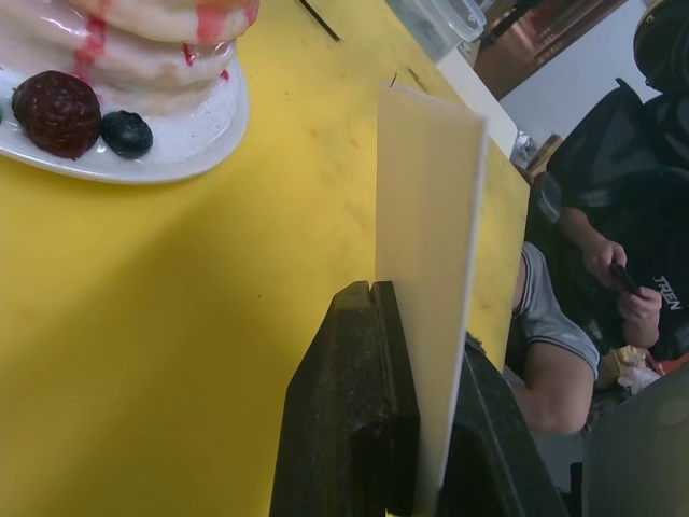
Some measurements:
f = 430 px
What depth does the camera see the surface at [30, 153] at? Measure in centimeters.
Estimated at 9.4 cm.
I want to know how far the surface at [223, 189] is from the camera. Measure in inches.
The depth is 5.6 in.
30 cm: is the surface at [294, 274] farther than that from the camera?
no
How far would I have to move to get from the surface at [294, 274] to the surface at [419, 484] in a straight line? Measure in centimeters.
My estimate is 9.4 cm.
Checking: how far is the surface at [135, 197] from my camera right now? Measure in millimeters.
It's roughly 118 mm from the lens.
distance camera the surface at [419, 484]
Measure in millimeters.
The surface at [419, 484] sits about 58 mm away.
